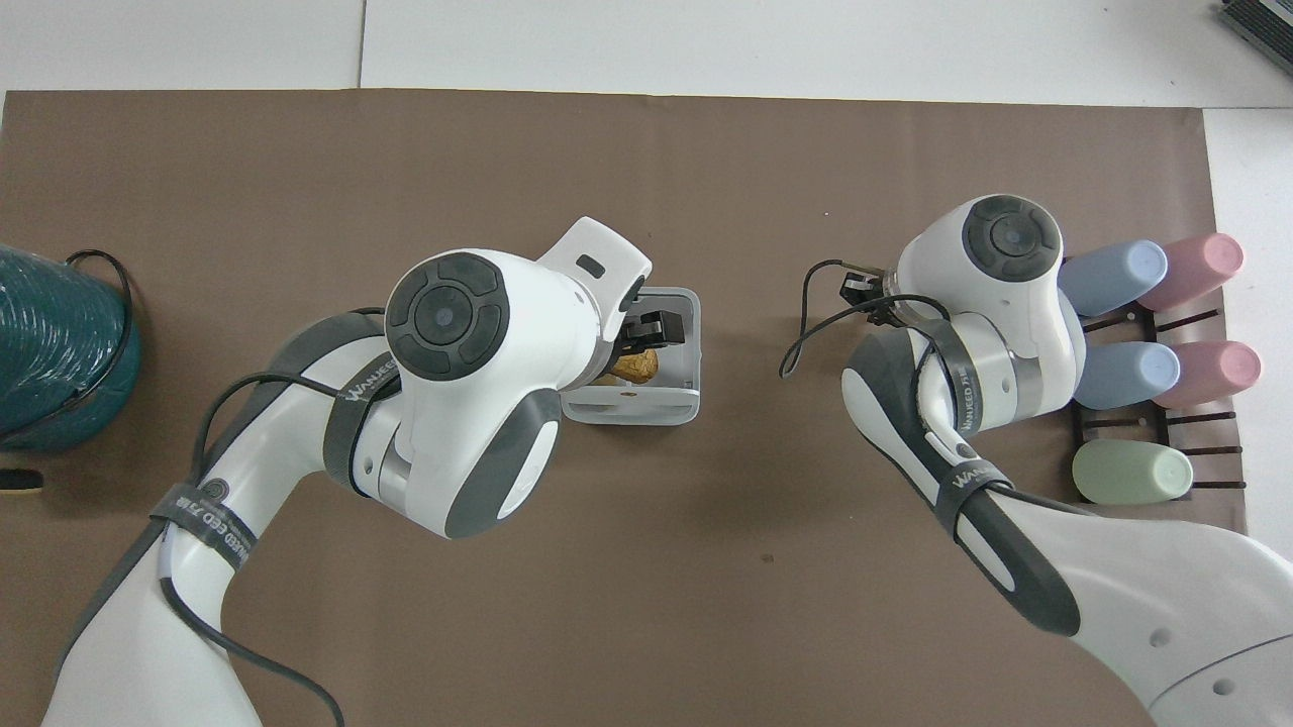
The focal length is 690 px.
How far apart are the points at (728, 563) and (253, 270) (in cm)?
70.9
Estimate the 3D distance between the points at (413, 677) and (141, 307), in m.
0.58
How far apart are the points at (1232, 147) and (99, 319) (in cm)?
144.7
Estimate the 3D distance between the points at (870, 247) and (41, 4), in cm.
117.0
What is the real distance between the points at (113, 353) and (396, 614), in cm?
45.2
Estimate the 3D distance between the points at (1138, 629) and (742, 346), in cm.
54.5
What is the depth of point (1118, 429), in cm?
85.8
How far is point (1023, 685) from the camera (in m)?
0.83
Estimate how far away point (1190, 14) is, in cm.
96.4
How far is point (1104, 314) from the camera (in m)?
0.86
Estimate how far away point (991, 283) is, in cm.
51.1
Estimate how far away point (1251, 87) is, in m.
0.94
